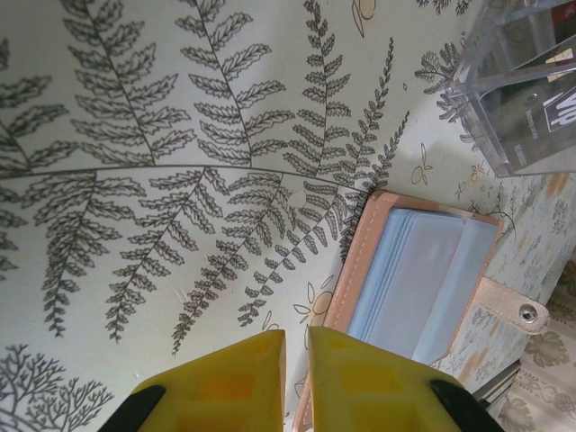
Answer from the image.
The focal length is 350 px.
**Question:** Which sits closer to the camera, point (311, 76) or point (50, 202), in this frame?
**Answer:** point (50, 202)

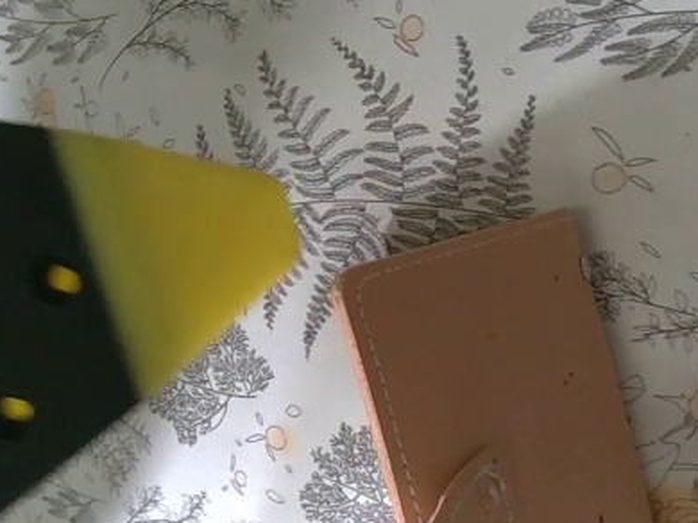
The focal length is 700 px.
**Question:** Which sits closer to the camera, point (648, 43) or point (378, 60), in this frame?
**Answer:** point (648, 43)

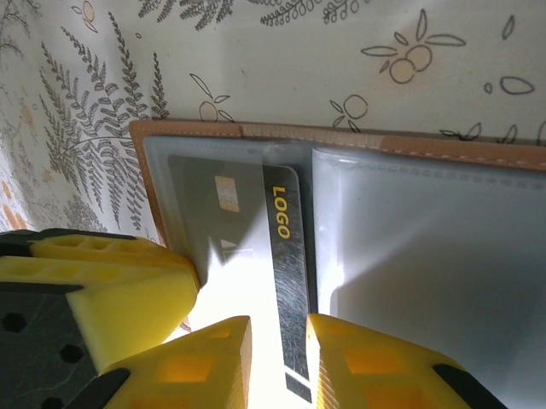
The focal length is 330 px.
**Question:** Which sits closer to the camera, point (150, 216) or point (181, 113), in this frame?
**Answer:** point (181, 113)

